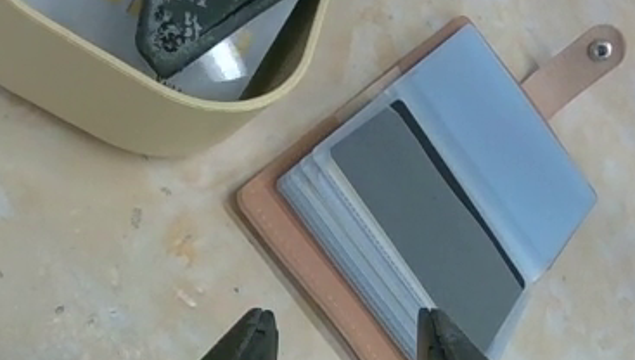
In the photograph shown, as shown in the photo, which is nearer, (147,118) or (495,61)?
(147,118)

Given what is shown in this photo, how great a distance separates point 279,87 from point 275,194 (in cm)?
4.0

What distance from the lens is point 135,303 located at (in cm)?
20.6

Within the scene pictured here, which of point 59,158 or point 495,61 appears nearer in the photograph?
point 59,158

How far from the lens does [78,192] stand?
8.23 inches

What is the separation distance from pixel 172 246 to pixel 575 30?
267 mm

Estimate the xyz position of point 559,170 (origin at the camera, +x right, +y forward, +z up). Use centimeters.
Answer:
(10.5, 32.0, 0.4)

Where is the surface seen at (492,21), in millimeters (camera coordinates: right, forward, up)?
(82, 352, 74)

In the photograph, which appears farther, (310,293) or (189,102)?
(310,293)

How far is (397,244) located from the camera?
0.786 ft

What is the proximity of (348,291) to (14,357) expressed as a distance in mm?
102

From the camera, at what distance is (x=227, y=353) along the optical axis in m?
0.116

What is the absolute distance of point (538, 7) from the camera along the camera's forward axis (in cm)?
37.9

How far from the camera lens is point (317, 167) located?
234mm

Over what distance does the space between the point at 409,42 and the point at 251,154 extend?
0.331ft

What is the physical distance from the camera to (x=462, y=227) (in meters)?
0.266

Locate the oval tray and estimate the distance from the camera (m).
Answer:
[49, 75], 0.189 m

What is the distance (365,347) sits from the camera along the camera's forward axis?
236mm

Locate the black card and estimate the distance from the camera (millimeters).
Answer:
(426, 222), 254 millimeters
